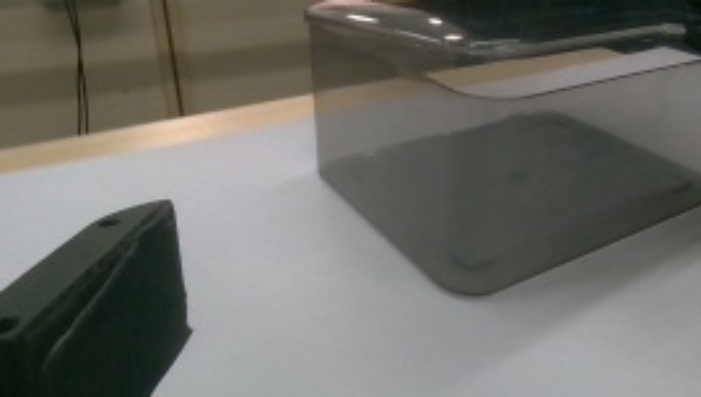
From the camera's point of view, is the box seen at 523,175 more than 10 centimeters away?

Yes.

From the camera, how far is the spot at 658,35? (in centimeters)

Roughly 24.0 centimeters.

Quick one: the spot at 364,162 nearer the lens than the spot at 520,154?

No.

How far away from the viewer does the spot at 538,66 sit? (in centimeters)

Roughly 22.0 centimeters.

In this picture, how far from the camera is the spot at 214,92? (in centimeters)

Roughly 158.2 centimeters.

From this vantage point, how far off is the spot at 491,356? (in centimeters)

Roughly 23.0 centimeters.

